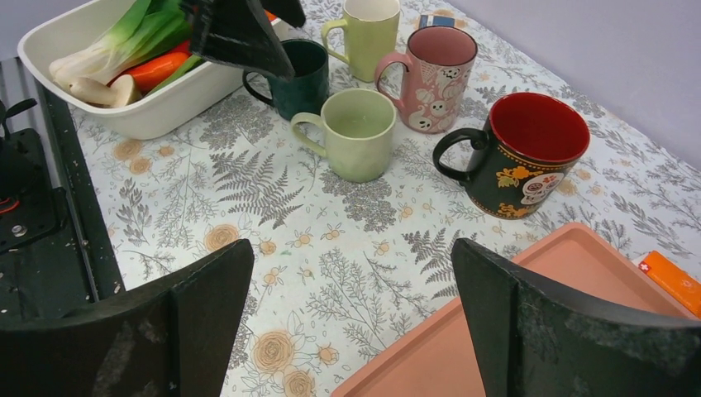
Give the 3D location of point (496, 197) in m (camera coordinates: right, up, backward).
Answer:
(0.166, 0.006, -0.416)

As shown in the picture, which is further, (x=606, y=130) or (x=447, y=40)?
(x=606, y=130)

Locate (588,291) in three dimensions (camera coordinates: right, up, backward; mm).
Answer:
(249, -94, -375)

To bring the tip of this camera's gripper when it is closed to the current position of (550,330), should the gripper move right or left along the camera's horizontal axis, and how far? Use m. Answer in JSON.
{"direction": "right", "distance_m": 0.043}

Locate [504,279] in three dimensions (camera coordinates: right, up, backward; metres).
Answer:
(0.042, -0.021, -0.099)

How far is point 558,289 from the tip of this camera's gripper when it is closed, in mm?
80

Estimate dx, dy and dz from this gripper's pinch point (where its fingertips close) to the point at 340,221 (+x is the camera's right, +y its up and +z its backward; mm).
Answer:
(-15, -5, -290)

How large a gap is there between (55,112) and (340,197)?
47.3cm

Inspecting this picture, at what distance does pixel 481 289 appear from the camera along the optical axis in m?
0.12

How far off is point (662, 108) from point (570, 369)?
0.60m

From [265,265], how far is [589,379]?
0.37 meters

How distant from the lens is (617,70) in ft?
1.72

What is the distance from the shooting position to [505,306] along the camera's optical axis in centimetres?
9.8

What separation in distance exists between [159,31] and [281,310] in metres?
0.47

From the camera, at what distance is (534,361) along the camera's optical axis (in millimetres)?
83

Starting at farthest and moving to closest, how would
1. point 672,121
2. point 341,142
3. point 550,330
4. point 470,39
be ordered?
point 672,121
point 470,39
point 341,142
point 550,330

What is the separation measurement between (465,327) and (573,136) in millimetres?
234

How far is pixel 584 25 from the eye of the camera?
531mm

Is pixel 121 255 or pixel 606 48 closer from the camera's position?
pixel 121 255

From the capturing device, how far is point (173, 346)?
0.281 feet

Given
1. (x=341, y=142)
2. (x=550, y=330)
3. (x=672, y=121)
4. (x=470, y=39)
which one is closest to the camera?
(x=550, y=330)

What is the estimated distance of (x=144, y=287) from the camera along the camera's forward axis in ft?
0.31

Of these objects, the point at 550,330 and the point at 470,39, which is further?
the point at 470,39

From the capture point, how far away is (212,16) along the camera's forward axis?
0.869 feet

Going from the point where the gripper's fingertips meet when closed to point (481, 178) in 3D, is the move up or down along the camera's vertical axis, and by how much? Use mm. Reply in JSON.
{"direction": "up", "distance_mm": 47}

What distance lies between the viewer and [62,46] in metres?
0.54

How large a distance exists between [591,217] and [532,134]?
0.13 meters
